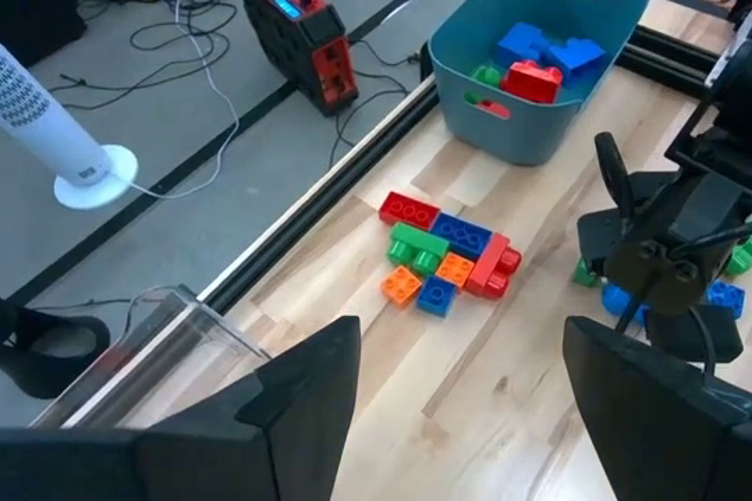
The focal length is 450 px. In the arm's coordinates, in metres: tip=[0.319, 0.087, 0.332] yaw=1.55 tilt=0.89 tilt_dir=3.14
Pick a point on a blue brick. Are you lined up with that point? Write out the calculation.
Blue brick: pixel (467, 237)
Going straight down, the gripper lands at: (443, 473)
Error right in the image ~ 0.029 m
Error up in the image ~ 0.231 m
Image right, in the arm's axes = (cos(yaw), sin(yaw)) = (cos(1.55), sin(1.55)) = (0.021, 1.000)
Image up, in the arm's axes = (-sin(yaw), cos(yaw)) = (-1.000, 0.021)
Move = error right * image right + error up * image up = 0.029 * (0.021, 1.000) + 0.231 * (-1.000, 0.021) = (-0.230, 0.034) m
Target = tip + move = (0.319, 0.087) + (-0.230, 0.034) = (0.089, 0.121) m
Length of the move = sqrt((-0.230)**2 + 0.034**2) = 0.232 m
Lined up (within 0.02 m)? 0.232 >= 0.02, so no
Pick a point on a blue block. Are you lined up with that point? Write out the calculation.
Blue block: pixel (439, 291)
Going straight down, the gripper lands at: (443, 473)
Error right in the image ~ -0.001 m
Error up in the image ~ 0.168 m
Image right, in the arm's axes = (cos(yaw), sin(yaw)) = (cos(1.55), sin(1.55)) = (0.021, 1.000)
Image up, in the arm's axes = (-sin(yaw), cos(yaw)) = (-1.000, 0.021)
Move = error right * image right + error up * image up = -0.001 * (0.021, 1.000) + 0.168 * (-1.000, 0.021) = (-0.168, 0.003) m
Target = tip + move = (0.319, 0.087) + (-0.168, 0.003) = (0.151, 0.090) m
Length of the move = sqrt((-0.168)**2 + 0.003**2) = 0.168 m
Lined up (within 0.02 m)? 0.168 >= 0.02, so no
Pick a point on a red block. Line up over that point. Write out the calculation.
Red block: pixel (401, 209)
Going straight down, the gripper lands at: (443, 473)
Error right in the image ~ -0.043 m
Error up in the image ~ 0.268 m
Image right, in the arm's axes = (cos(yaw), sin(yaw)) = (cos(1.55), sin(1.55)) = (0.021, 1.000)
Image up, in the arm's axes = (-sin(yaw), cos(yaw)) = (-1.000, 0.021)
Move = error right * image right + error up * image up = -0.043 * (0.021, 1.000) + 0.268 * (-1.000, 0.021) = (-0.269, -0.037) m
Target = tip + move = (0.319, 0.087) + (-0.269, -0.037) = (0.050, 0.050) m
Length of the move = sqrt((-0.269)**2 + (-0.037)**2) = 0.272 m
Lined up before the move (within 0.02 m)? 0.272 >= 0.02, so no
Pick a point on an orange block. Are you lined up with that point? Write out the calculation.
Orange block: pixel (401, 284)
Going straight down, the gripper lands at: (443, 473)
Error right in the image ~ -0.041 m
Error up in the image ~ 0.176 m
Image right, in the arm's axes = (cos(yaw), sin(yaw)) = (cos(1.55), sin(1.55)) = (0.021, 1.000)
Image up, in the arm's axes = (-sin(yaw), cos(yaw)) = (-1.000, 0.021)
Move = error right * image right + error up * image up = -0.041 * (0.021, 1.000) + 0.176 * (-1.000, 0.021) = (-0.177, -0.037) m
Target = tip + move = (0.319, 0.087) + (-0.177, -0.037) = (0.142, 0.050) m
Length of the move = sqrt((-0.177)**2 + (-0.037)**2) = 0.181 m
Lined up (within 0.02 m)? 0.181 >= 0.02, so no
